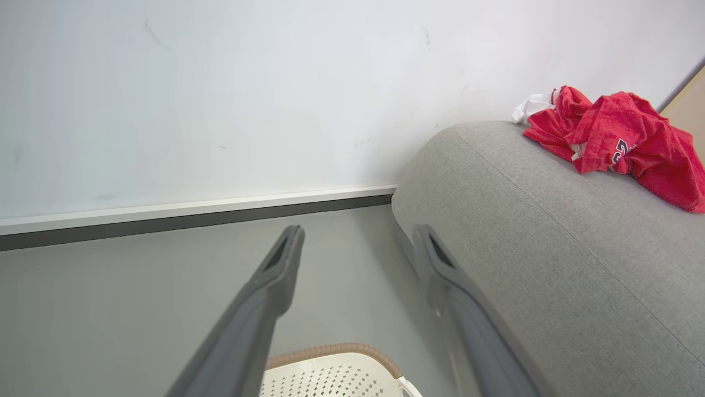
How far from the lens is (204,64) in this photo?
0.394 m

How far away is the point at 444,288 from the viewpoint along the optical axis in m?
0.077

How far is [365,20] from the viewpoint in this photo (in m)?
0.438

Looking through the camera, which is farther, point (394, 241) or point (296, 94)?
point (394, 241)

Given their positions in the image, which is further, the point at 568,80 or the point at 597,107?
the point at 568,80

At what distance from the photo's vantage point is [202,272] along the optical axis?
0.528 meters

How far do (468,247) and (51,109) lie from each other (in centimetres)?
64.4

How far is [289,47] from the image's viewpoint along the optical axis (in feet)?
1.391

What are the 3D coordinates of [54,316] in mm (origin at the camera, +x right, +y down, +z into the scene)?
(-478, 172, 408)

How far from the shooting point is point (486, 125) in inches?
19.68

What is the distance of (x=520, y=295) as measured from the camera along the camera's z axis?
14.50 inches

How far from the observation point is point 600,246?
0.321 meters

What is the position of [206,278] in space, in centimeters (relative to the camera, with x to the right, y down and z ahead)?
(-28.1, 13.4, 52.1)

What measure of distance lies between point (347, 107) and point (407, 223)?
0.873 feet

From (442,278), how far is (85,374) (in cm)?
55.1

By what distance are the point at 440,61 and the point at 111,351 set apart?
2.533 feet

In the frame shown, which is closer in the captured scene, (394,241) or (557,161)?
(557,161)

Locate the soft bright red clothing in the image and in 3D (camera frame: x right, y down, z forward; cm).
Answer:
[622, 132], at (38.8, -11.0, 37.0)
